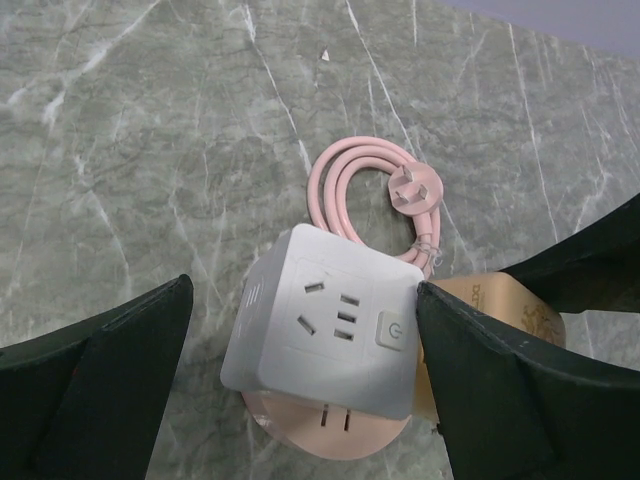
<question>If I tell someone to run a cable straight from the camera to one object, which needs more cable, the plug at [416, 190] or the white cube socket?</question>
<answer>the plug</answer>
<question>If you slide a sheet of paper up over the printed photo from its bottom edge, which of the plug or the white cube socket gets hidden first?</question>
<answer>the white cube socket</answer>
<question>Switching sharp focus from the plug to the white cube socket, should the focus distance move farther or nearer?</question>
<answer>nearer</answer>
